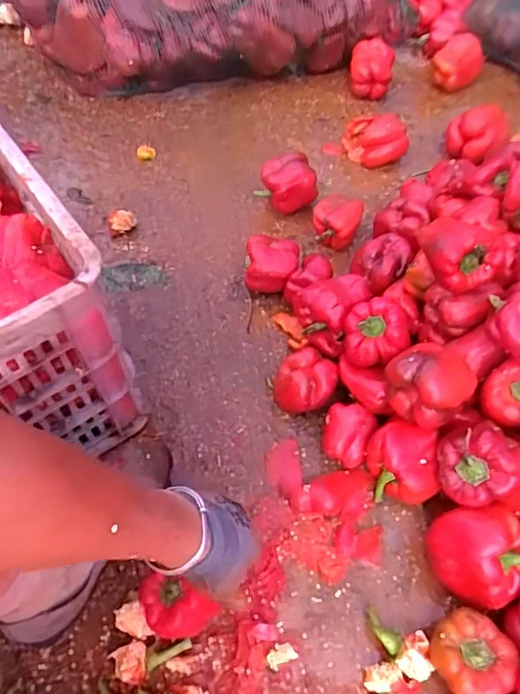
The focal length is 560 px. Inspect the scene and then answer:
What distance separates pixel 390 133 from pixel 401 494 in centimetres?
64.2

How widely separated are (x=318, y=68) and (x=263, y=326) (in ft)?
2.155

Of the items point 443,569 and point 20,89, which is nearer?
point 443,569

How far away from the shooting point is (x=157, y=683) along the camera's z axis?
22.23 inches

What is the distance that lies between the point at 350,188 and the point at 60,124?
0.587 m

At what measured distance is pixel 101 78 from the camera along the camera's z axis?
3.646 feet

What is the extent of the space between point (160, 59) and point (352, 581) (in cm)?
95.6

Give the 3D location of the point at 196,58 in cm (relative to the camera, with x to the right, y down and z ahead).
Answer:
(-12.1, -54.8, 105.8)

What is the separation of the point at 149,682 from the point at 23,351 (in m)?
0.357

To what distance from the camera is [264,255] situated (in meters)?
0.798

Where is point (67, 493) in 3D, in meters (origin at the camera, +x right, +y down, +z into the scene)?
(-0.101, 0.077, 0.292)

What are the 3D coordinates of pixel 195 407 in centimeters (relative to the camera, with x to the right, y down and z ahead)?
(-8.6, 8.1, 74.0)

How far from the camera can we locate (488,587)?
1.830ft

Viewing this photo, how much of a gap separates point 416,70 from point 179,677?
3.919 feet

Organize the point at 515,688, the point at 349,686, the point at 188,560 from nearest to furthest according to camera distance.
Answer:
1. the point at 188,560
2. the point at 515,688
3. the point at 349,686

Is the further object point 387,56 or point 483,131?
point 387,56

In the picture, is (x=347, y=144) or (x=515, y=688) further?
(x=347, y=144)

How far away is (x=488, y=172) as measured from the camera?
761 mm

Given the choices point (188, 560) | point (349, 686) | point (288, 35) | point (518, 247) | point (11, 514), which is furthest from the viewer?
point (288, 35)

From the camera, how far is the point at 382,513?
669 millimetres

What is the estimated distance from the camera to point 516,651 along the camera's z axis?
20.98 inches

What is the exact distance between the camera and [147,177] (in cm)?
101.2

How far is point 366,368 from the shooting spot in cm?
70.1
